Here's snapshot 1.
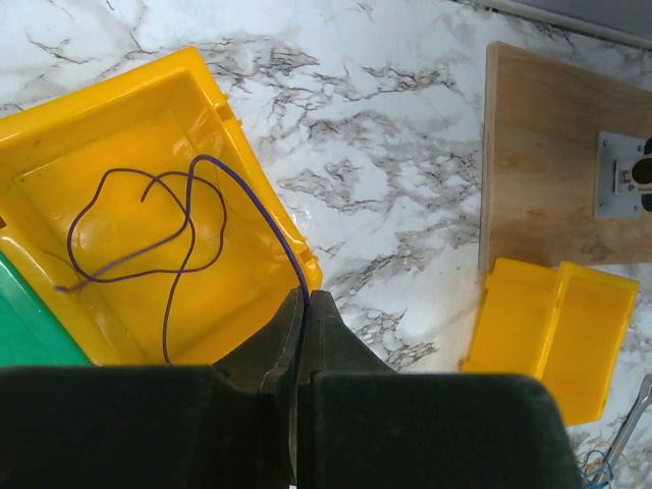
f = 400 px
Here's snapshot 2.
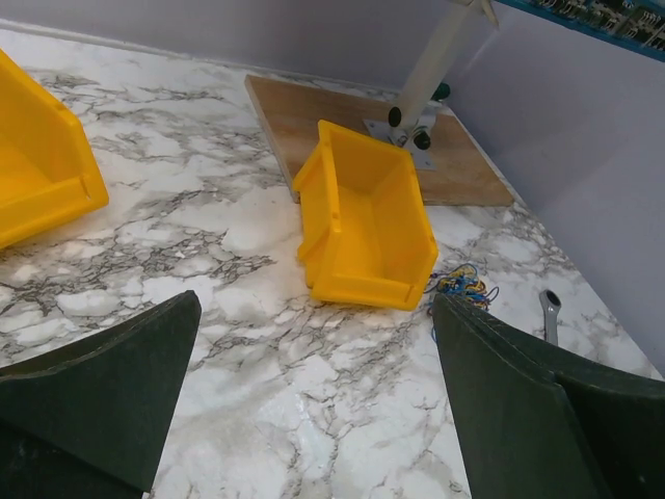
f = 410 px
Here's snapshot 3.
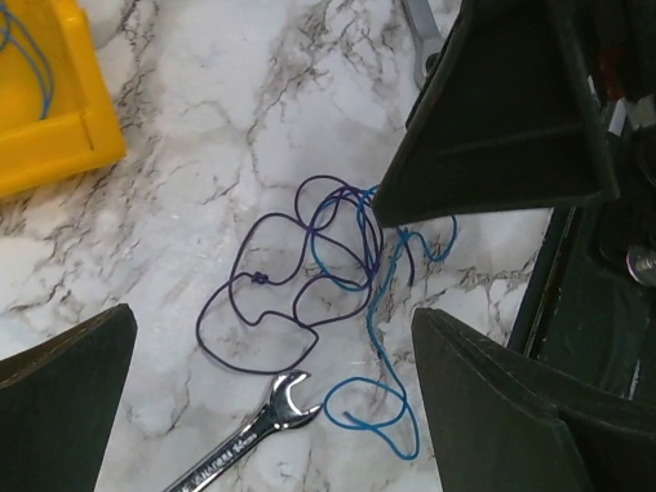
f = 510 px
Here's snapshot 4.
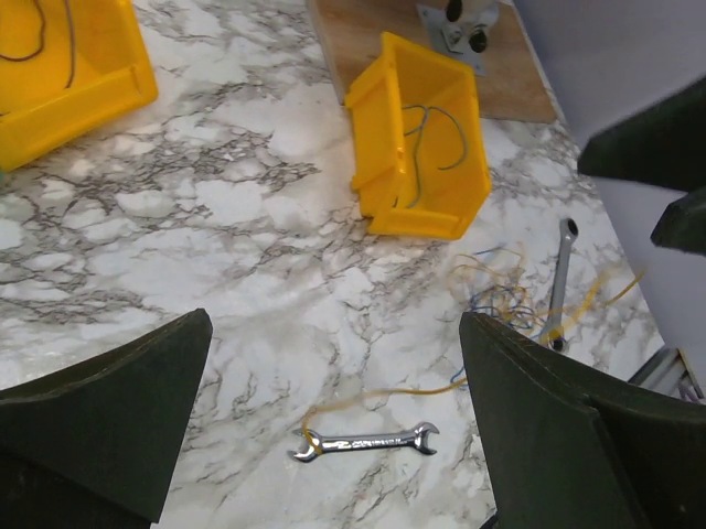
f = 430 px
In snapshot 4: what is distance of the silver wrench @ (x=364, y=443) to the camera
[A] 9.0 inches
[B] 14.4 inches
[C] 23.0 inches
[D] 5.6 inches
B

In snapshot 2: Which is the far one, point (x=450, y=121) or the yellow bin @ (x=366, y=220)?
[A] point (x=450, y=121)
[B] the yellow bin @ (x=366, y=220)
A

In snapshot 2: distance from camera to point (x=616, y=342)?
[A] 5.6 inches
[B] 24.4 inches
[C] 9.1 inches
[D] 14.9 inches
B

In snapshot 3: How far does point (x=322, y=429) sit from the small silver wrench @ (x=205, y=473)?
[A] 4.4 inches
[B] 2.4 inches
B

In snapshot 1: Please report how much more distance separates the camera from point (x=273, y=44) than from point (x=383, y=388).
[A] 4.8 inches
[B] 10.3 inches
B

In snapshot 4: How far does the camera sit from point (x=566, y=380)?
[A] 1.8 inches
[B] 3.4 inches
B

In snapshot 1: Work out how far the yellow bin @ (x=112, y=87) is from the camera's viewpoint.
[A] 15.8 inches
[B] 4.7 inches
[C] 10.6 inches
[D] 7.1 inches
D

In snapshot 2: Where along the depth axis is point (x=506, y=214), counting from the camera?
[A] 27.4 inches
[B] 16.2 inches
A

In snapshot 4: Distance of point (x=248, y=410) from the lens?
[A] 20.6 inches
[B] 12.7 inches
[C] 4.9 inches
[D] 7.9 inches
B

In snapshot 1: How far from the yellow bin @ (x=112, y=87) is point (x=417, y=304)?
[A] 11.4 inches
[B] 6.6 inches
A

